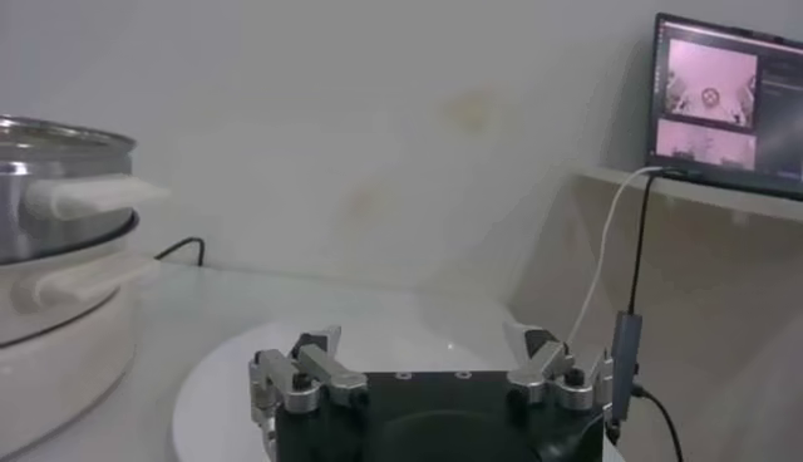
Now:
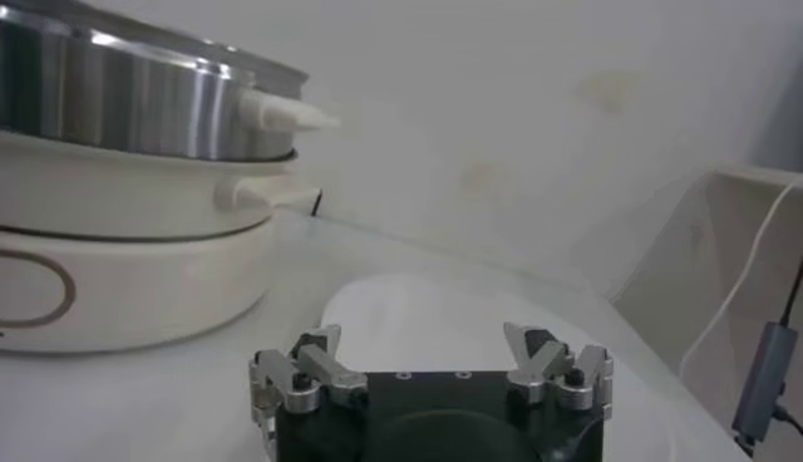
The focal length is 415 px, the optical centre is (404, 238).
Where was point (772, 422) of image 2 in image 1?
[631, 399]
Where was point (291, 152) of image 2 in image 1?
[129, 222]
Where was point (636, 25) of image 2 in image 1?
[485, 47]
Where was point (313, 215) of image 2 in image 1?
[198, 265]
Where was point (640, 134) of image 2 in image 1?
[506, 145]
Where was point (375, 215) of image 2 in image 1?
[265, 255]
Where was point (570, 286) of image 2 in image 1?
[466, 295]
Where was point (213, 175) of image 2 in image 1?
[9, 278]
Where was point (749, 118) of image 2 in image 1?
[595, 121]
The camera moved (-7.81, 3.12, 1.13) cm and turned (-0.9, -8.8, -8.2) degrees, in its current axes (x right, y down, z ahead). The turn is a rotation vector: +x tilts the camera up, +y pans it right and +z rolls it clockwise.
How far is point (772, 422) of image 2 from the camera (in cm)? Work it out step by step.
Match in image 1: (631, 399)
Lens distortion: small
With the camera's turn undone = (631, 399) rotated by (0.9, 8.8, 8.2) degrees = (691, 445)
Disparity in x = 691 − 772 = -81 px
Pixels from centre = 691 − 404 = 287 px
Depth = (focal length × move right − pixels from centre × move ahead) / disparity = (415 × (-7.81) − 287 × 1.13) / (-81) = (-3241.15 − 324.31) / (-81) = -3565.46 / (-81) = 44.0 cm
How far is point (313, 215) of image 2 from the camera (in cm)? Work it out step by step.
Match in image 1: (198, 265)
Lens distortion: small
With the camera's turn undone = (198, 265) rotated by (0.9, 8.8, 8.2) degrees = (271, 234)
Disparity in x = 271 − 313 = -42 px
Pixels from centre = 271 − 404 = -133 px
Depth = (focal length × move right − pixels from centre × move ahead) / disparity = (415 × (-7.81) − (-133) × 1.13) / (-42) = (-3241.15 − (-150.29)) / (-42) = -3090.86 / (-42) = 73.6 cm
